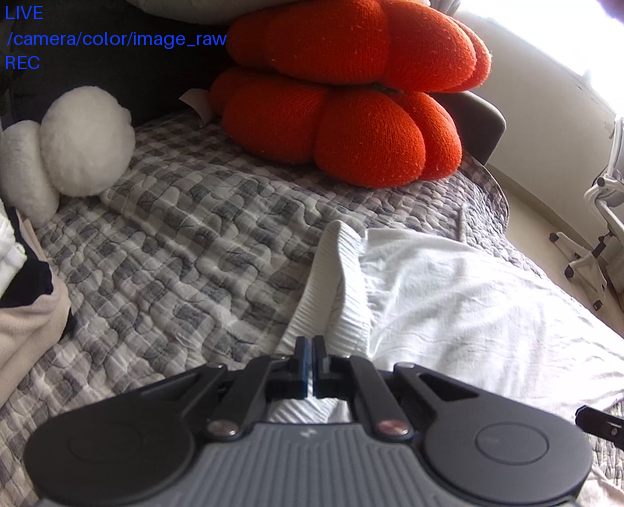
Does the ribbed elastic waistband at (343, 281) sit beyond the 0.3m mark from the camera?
no
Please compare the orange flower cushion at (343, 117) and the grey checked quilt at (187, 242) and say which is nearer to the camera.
grey checked quilt
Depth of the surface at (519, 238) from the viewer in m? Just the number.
1.205
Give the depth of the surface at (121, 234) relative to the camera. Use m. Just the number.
0.205
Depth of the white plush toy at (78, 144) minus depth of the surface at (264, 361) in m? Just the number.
0.065
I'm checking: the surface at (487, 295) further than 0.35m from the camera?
no
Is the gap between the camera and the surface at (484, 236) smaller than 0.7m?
yes
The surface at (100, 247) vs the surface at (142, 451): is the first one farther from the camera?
yes
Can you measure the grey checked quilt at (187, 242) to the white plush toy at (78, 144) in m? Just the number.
0.131
